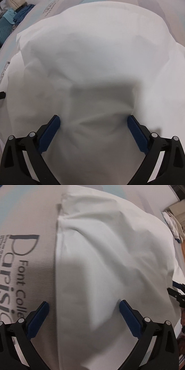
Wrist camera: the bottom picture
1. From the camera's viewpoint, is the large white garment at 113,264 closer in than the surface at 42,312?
No
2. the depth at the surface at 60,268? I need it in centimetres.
Roughly 11.3 cm.
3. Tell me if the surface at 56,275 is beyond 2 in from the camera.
Yes
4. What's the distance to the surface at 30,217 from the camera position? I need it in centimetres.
Close to 10.8 cm.
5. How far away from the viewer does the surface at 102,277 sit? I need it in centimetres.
12.8 cm.
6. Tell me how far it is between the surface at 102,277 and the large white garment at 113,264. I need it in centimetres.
It comes to 2.8 cm.
